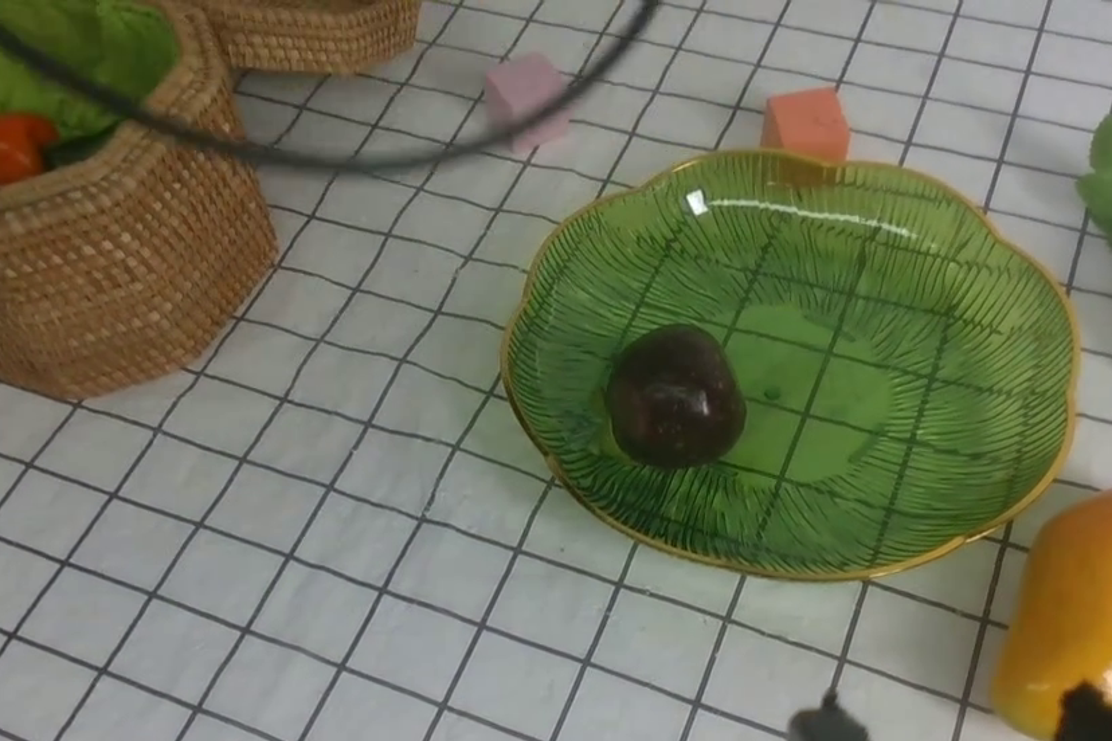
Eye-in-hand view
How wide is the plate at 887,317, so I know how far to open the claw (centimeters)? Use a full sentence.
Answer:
The physical width of the plate at 887,317 comes out to 24.9 cm.
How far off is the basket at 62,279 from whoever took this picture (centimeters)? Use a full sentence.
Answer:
From the viewpoint of this photo, the basket at 62,279 is 54.7 cm away.
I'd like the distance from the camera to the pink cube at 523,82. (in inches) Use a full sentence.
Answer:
The pink cube at 523,82 has a depth from the camera of 26.5 in.
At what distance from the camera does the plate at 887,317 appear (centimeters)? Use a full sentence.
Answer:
Seen from the camera, the plate at 887,317 lies at a depth of 59.7 cm.
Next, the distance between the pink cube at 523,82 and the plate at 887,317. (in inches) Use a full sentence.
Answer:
Measured point to point, the pink cube at 523,82 and the plate at 887,317 are 9.4 in apart.
